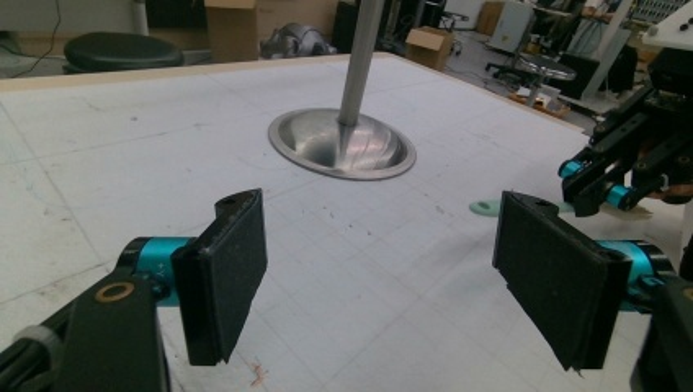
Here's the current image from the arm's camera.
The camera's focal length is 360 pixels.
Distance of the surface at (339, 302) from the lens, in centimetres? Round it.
20 centimetres
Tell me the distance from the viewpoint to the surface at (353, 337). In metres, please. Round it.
0.18 metres
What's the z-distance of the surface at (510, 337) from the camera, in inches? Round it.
8 inches
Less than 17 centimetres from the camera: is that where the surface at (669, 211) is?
no
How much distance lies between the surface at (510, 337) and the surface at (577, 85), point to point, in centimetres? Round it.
342 centimetres
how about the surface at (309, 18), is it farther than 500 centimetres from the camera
no
